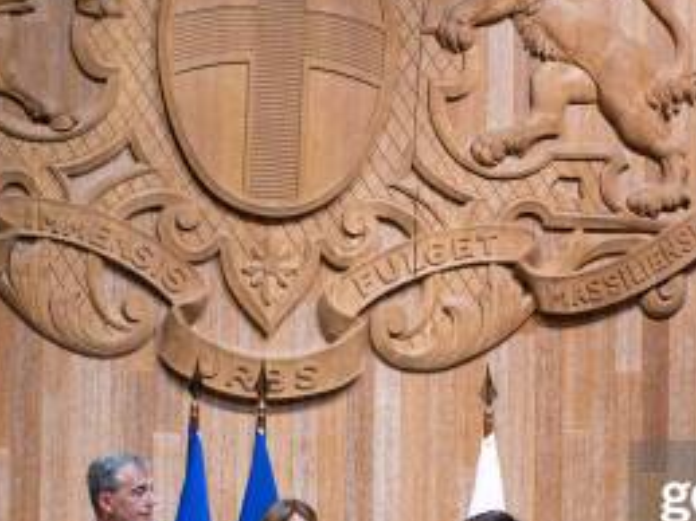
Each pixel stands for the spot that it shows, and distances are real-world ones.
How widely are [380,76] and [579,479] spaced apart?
4.81 ft

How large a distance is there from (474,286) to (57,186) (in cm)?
144

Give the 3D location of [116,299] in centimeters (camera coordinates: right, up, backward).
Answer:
(-73, -12, -1517)

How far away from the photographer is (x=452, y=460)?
15.5m

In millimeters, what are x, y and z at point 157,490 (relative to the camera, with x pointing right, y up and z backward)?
(-601, -724, -15161)

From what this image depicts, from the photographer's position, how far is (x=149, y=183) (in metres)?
15.3

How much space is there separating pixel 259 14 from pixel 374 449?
1.45 meters

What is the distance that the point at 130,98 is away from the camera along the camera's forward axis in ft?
50.3

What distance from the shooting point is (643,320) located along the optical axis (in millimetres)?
15876

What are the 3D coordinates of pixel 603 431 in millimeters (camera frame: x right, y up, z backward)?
(836, -559, -15718)

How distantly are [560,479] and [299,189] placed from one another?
1285 mm

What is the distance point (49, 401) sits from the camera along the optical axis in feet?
49.4

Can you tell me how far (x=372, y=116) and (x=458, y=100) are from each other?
35 centimetres

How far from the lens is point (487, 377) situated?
15.5m

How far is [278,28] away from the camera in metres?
15.5

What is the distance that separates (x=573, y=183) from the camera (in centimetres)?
1587

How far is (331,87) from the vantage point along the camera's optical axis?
51.0 ft

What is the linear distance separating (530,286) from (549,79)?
2.32 ft
